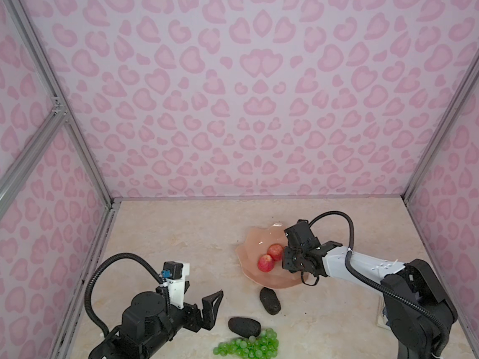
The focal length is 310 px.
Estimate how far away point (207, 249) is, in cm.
108.3
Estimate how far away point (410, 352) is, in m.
0.554
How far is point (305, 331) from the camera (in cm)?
90.1
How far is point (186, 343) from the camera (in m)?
0.877
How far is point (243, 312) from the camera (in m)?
0.933
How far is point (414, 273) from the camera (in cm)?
55.8
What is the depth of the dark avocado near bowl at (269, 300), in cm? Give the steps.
Edges: (263, 286), (275, 315)
Actual span ~ 8.9 cm
Span in the image = sqrt((275 - 263)**2 + (315 - 286)**2) = 31 px
Distance from the camera = focal length * actual span / span in the image = 310 * 8.9 / 31 = 89.0 cm
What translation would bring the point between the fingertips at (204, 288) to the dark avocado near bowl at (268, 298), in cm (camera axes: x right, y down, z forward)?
16.3, 6.7, 18.9
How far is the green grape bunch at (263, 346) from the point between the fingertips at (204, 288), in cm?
23.6
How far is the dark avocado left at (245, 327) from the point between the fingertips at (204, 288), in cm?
21.2
